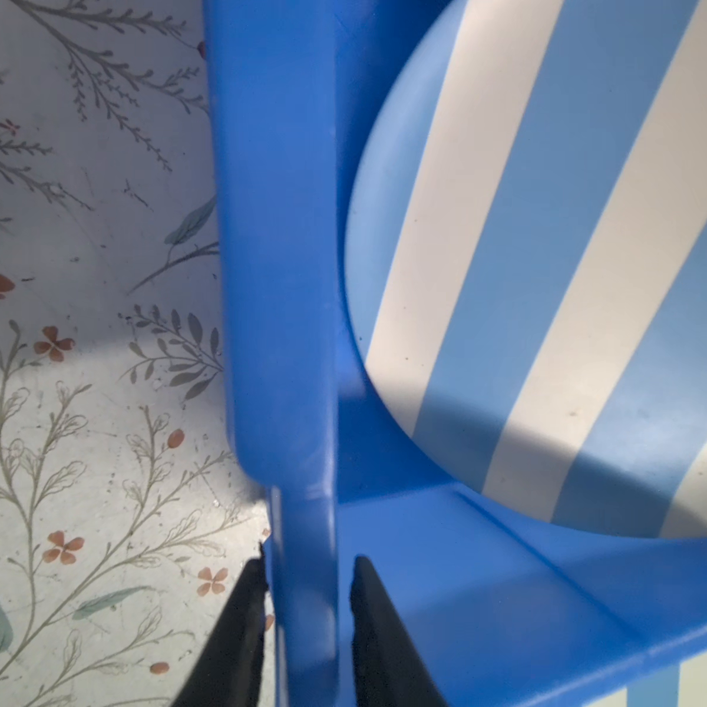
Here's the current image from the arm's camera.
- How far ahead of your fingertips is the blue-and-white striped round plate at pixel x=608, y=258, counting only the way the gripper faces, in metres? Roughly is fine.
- About 0.06m.
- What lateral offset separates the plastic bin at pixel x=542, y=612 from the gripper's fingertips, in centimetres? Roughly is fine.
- Right 8cm.
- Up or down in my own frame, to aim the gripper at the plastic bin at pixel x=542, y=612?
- Down.
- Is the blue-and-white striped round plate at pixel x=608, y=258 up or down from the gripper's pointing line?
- Up.
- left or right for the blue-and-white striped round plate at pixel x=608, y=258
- Right.
